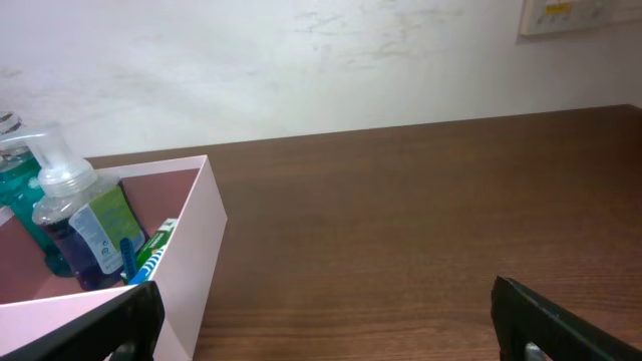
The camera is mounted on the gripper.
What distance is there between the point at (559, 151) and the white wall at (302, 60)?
approx. 42.7 cm
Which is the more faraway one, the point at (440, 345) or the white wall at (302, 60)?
the white wall at (302, 60)
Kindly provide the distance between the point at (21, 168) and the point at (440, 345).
approx. 39.8 cm
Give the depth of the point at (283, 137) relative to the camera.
approx. 63.2 cm
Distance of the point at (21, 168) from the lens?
approx. 29.9 cm
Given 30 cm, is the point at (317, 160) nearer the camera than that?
no
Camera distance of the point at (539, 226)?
approx. 34.9 cm
